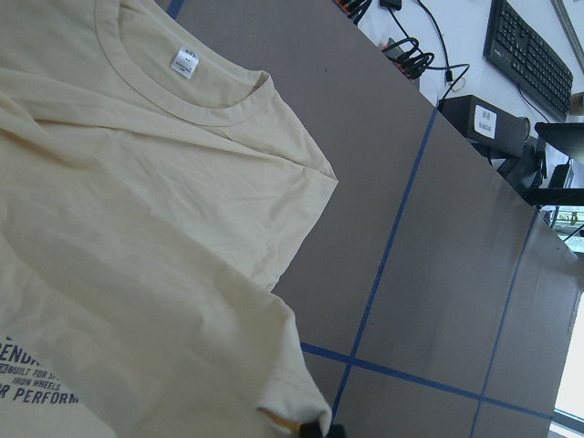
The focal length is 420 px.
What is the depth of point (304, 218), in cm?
50.5
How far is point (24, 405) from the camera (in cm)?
34.4
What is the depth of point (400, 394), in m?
0.66
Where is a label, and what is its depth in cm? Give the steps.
Position in the image: (485, 119)
Opposite edges: (485, 109), (485, 136)
Span in the image = 136 - 109 = 27 px
True span ≈ 5.2 cm
Distance from the camera = focal length * true span / span in the image = 420 * 5.2 / 27 = 80.9 cm
